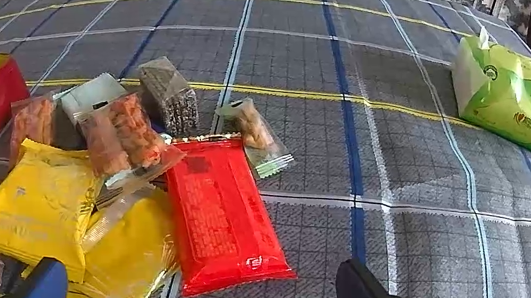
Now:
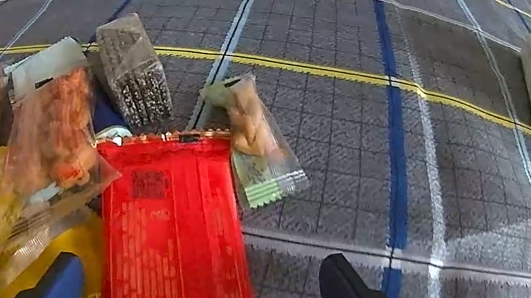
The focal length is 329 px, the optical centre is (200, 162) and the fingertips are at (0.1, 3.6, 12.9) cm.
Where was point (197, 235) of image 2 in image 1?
[233, 193]
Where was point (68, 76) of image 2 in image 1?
[126, 99]
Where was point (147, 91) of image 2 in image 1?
[184, 109]
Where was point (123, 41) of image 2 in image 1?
[162, 76]
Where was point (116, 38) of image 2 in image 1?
[157, 74]
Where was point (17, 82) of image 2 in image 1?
[69, 106]
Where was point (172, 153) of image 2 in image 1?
[207, 147]
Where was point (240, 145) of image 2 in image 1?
[249, 141]
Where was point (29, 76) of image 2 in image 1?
[79, 101]
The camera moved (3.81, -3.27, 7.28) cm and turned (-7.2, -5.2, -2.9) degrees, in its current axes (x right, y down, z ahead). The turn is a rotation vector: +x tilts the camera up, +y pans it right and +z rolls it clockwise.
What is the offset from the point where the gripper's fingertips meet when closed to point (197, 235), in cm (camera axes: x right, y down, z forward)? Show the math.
Match in image 1: (233, 193)
Lens distortion: small
With the camera's turn undone = (233, 193) rotated by (7.2, 5.2, 2.9) degrees = (263, 154)
Shift in y = 154 - 235 = -81 px
Pixels from centre = 154 - 162 = -8 px
Depth = (focal length * move down - pixels from centre * move ahead) / shift = (329 * (-3.27) - (-8) * 7.28) / (-81) = (-1075.83 - (-58.24)) / (-81) = -1017.59 / (-81) = 12.6 cm
Right of the camera = (x - centre x) * depth / focal length = (197 - 200) * 12.6 / 329 = -0.1 cm
Down from the camera = (y - centre y) * depth / focal length = (235 - 162) * 12.6 / 329 = 2.8 cm
From the fingertips = (right, down, depth) - fingertips = (-0.1, 2.8, 12.6) - (0.1, 3.6, 12.9) = (-0.2, -0.8, -0.3) cm
Would the fingertips close on that exact spot? yes
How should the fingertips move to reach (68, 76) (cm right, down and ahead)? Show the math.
Match in image 1: (126, 99)
Lens distortion: too large to triangulate
Depth by eye ≈ 15.3 cm
Right of the camera ≈ -6.6 cm
Down from the camera ≈ -4.4 cm
From the fingertips = (right, down, depth) - fingertips = (-6.6, -4.4, 15.3) - (0.1, 3.6, 12.9) = (-6.7, -8.0, 2.4) cm
Would the fingertips close on that exact spot? no
